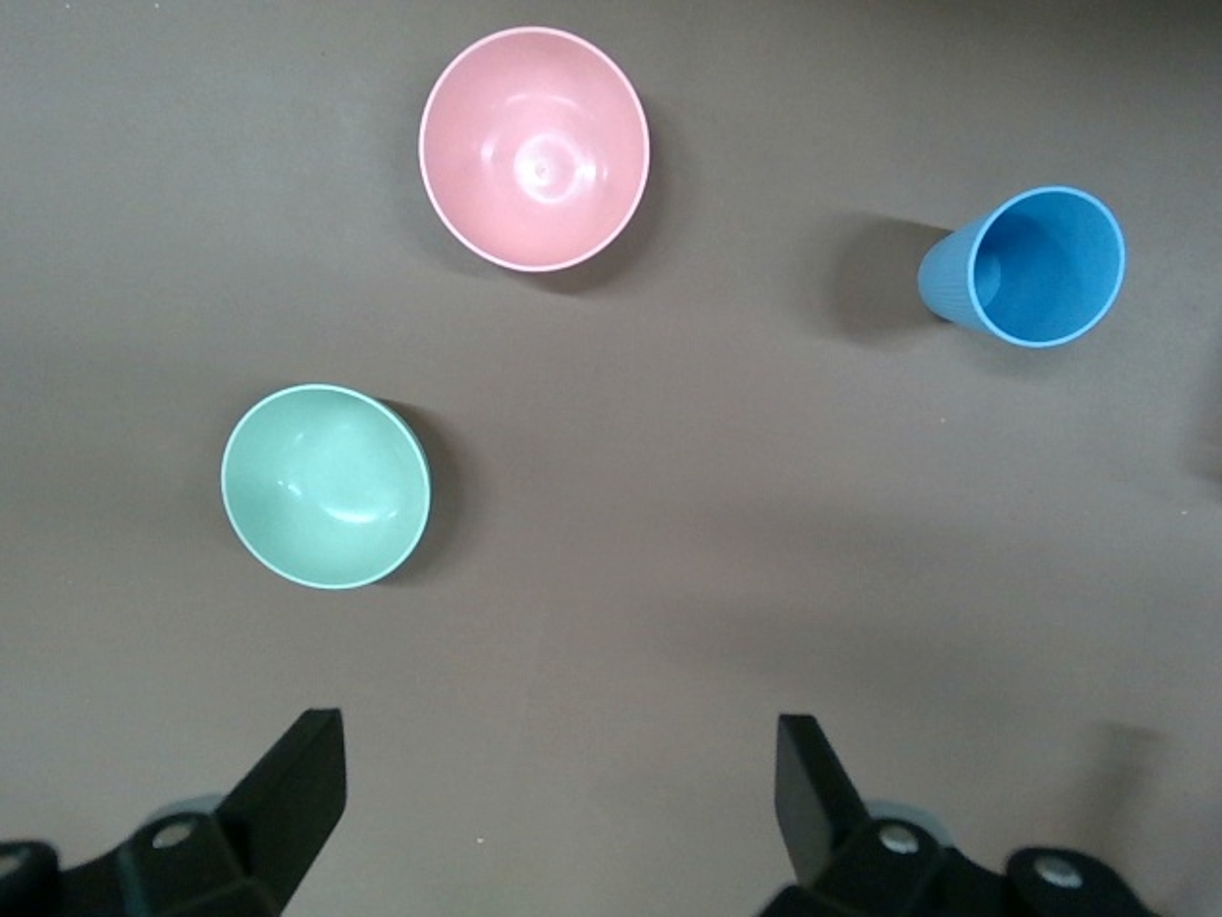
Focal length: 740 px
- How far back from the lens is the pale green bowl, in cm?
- around 52.3 cm
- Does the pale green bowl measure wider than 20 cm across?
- no
